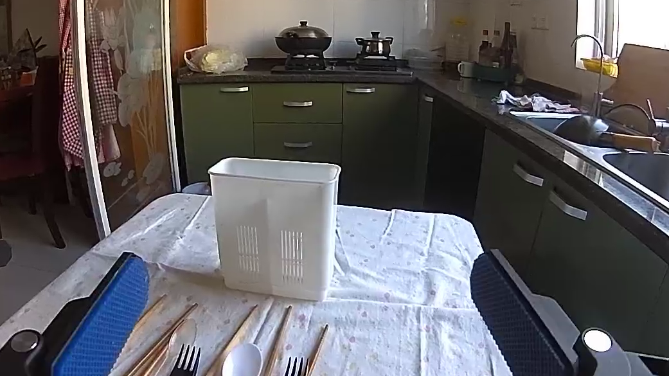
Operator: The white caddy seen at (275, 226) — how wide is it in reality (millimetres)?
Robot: 139 mm
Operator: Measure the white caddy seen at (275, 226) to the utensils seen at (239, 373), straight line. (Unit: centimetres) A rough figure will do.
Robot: 16 cm
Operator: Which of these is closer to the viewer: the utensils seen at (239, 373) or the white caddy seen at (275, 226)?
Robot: the utensils
